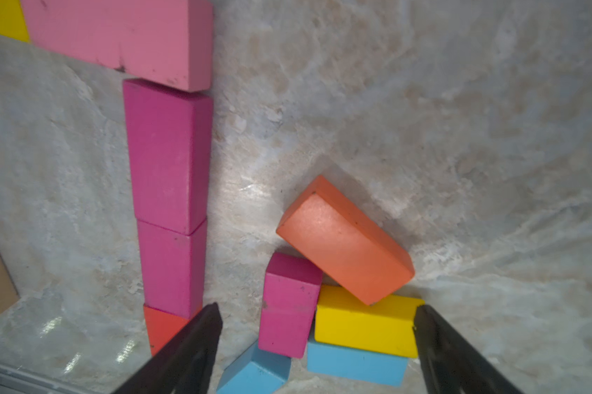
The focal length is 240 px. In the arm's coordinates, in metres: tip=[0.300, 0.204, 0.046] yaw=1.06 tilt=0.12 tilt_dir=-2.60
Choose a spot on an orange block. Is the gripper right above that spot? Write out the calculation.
Orange block: pixel (345, 242)
Spot straight below the gripper: (328, 277)
Gap right in the picture ≈ 0.007 m
Gap up in the picture ≈ 0.021 m
Picture right, in the arm's axes = (cos(yaw), sin(yaw)) = (cos(1.06), sin(1.06)) = (0.489, 0.872)
Picture up, in the arm's axes = (-sin(yaw), cos(yaw)) = (-0.872, 0.489)
Move = gap right × picture right + gap up × picture up = 0.007 × (0.489, 0.872) + 0.021 × (-0.872, 0.489) = (-0.015, 0.016) m
Target = tip + move = (0.300, 0.204) + (-0.015, 0.016) = (0.285, 0.220) m
Distance to move = √((-0.015)² + 0.016²) = 0.022 m
Lined up (within 0.02 m)? 0.022 ≥ 0.02, so no
